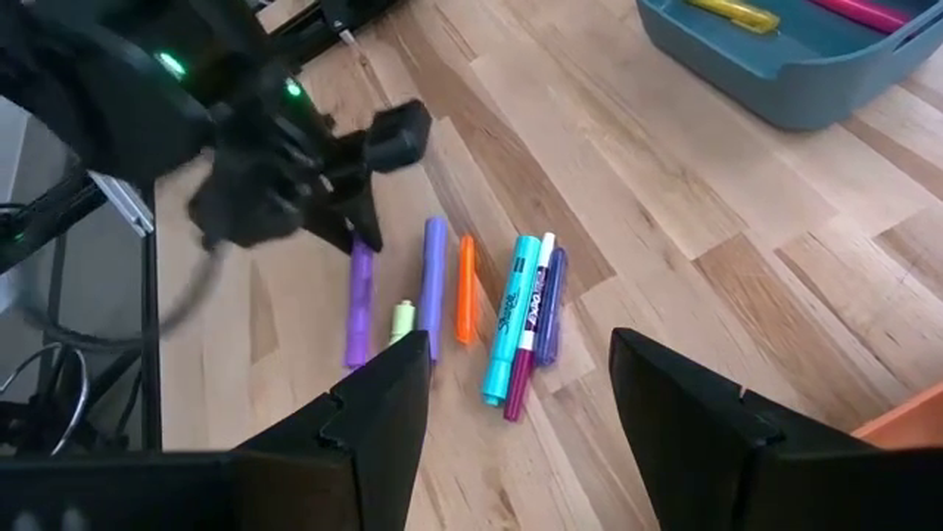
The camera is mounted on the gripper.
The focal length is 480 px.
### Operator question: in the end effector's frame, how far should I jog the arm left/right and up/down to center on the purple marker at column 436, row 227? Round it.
Move 5 centimetres left and 5 centimetres down.

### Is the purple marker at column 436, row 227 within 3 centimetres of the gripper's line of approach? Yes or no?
no

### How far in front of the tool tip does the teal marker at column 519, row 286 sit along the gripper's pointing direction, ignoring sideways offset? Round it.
That'd be 21 centimetres.

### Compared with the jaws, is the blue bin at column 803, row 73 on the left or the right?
My answer: right.

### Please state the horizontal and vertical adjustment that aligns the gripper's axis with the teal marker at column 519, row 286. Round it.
Shift 2 centimetres right and 8 centimetres down.

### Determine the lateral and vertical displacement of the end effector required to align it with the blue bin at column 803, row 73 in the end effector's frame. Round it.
You'd move 17 centimetres right and 6 centimetres up.

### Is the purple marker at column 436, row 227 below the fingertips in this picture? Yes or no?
No.

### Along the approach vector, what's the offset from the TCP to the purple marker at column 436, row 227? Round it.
Close to 28 centimetres.

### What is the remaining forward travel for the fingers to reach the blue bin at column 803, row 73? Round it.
About 19 centimetres.

